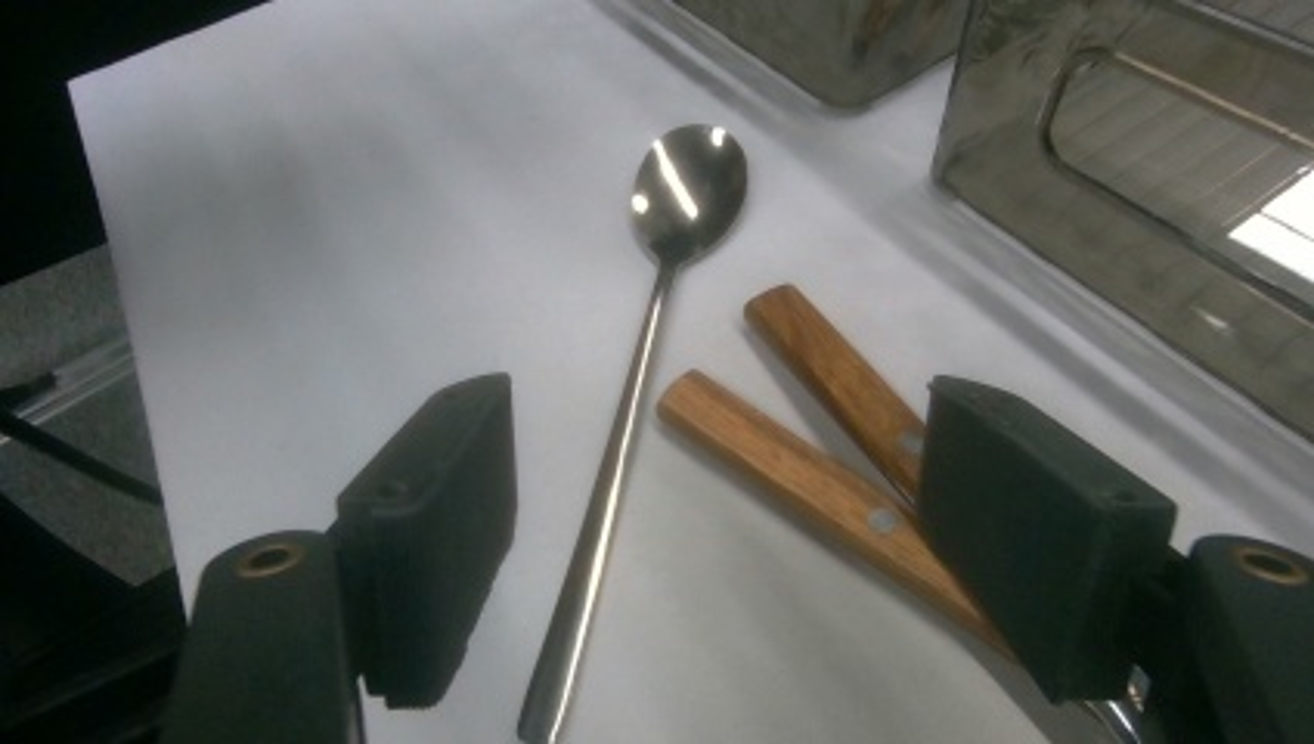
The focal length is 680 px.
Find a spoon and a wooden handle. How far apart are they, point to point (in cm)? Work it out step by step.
Spoon: at (692, 181), depth ≈ 21.3 cm
Wooden handle: at (856, 395), depth ≈ 16.0 cm
Difference across the image ≈ 7.5 cm
Depth difference = 21.3 − 16.0 = 5.3 cm
Distance = √(difference across the image² + depth difference²) = √(7.5² + 5.3²) = 9.2 cm
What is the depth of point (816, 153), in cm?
22.8
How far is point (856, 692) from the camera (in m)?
0.139
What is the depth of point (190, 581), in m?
0.173
